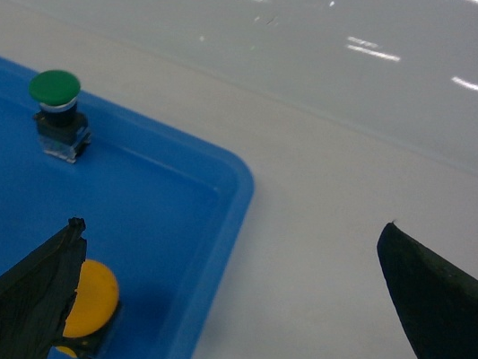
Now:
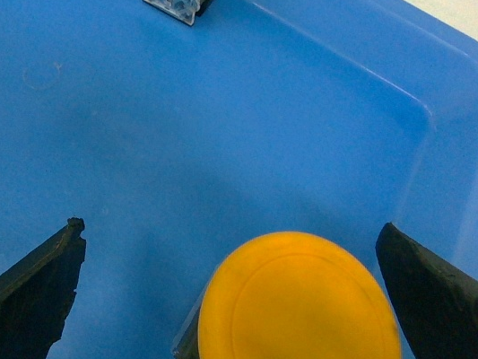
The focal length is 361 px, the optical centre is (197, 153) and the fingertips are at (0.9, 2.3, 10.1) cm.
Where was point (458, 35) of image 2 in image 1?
[215, 147]
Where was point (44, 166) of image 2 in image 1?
out of view
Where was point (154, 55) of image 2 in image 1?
[51, 183]
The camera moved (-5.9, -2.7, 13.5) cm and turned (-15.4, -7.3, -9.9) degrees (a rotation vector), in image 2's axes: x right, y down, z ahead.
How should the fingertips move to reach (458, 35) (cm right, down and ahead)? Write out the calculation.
In image 1: (215, 147)
Lens distortion: small
Corrected for the turn = (215, 147) rotated by (15.4, 7.3, 9.9) degrees = (273, 54)
Shift in x = 273 - 458 = -185 px
Pixels from centre = 273 - 197 = 76 px
Depth = (focal length * move right - pixels from centre * move ahead) / shift = (361 * (-5.9) - 76 * 13.5) / (-185) = (-2129.9 - 1026) / (-185) = -3155.9 / (-185) = 17.1 cm
Right of the camera ~ 12.5 cm
Down from the camera ~ -5.7 cm
From the fingertips = (right, down, depth) - fingertips = (12.5, -5.7, 17.1) - (0.9, 2.3, 10.1) = (11.6, -8.0, 7.0) cm
Would closing now pinch that exact spot? no
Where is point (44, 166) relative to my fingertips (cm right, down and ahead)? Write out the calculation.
In image 1: out of view, so can't triangulate
Depth by eye ~ 14.9 cm
Right of the camera = (x - centre x) * depth / focal length = (44 - 197) * 14.9 / 361 = -6.3 cm
Down from the camera = (y - centre y) * depth / focal length = (166 - 153) * 14.9 / 361 = 0.5 cm
From the fingertips = (right, down, depth) - fingertips = (-6.3, 0.5, 14.9) - (0.9, 2.3, 10.1) = (-7.2, -1.8, 4.8) cm
Would closing now pinch that exact spot? no
